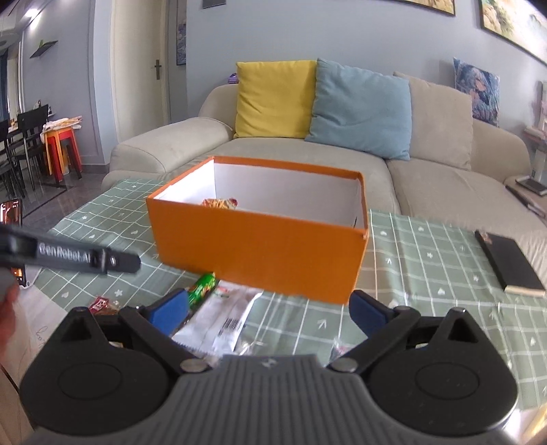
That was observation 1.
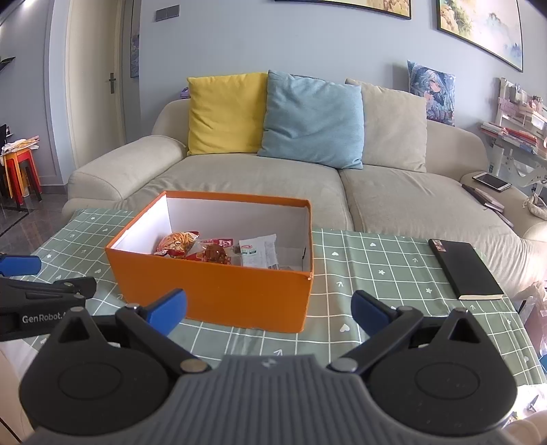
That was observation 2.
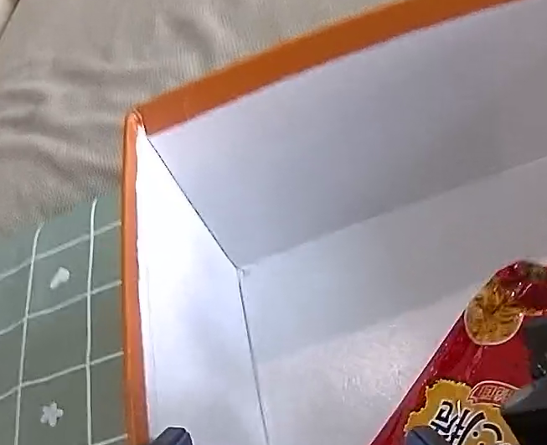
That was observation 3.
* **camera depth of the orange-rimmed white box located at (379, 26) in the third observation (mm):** 239
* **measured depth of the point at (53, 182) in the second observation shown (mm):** 1755
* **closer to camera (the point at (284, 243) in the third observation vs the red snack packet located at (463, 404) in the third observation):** red snack packet located at (463, 404) in the third observation
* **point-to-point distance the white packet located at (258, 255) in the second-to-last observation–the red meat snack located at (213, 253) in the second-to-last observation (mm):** 93
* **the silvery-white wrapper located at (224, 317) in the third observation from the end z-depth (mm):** 272
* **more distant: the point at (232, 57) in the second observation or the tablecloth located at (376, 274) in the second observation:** point at (232, 57) in the second observation
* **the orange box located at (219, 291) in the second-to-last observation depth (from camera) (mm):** 320
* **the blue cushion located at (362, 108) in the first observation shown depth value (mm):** 920
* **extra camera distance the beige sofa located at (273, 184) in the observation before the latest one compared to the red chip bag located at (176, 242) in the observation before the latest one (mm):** 361
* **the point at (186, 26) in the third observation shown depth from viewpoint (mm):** 510
